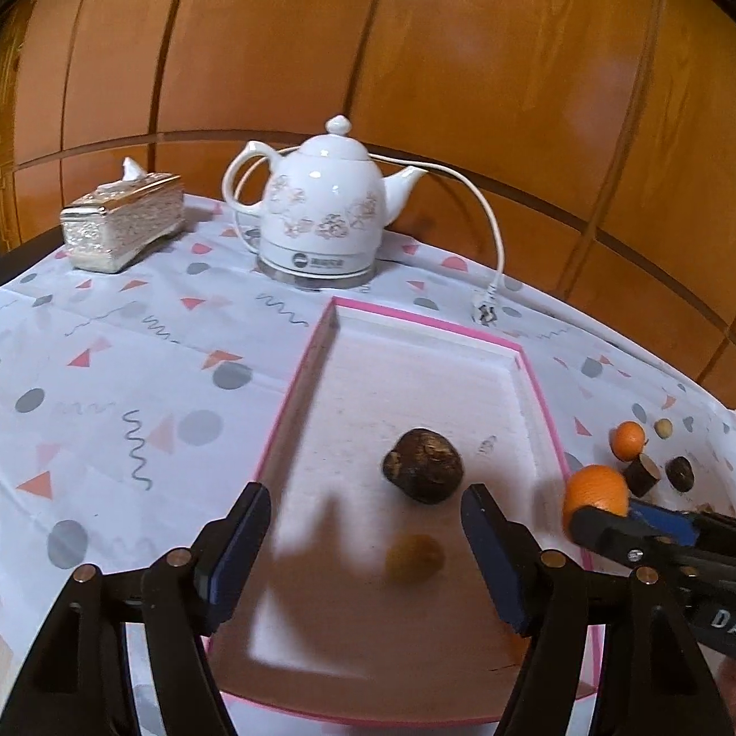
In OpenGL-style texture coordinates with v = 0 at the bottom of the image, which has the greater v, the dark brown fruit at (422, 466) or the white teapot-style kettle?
The white teapot-style kettle

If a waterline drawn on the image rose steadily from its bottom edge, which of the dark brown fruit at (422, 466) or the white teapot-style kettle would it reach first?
The dark brown fruit

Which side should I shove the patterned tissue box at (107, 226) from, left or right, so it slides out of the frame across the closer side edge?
Right

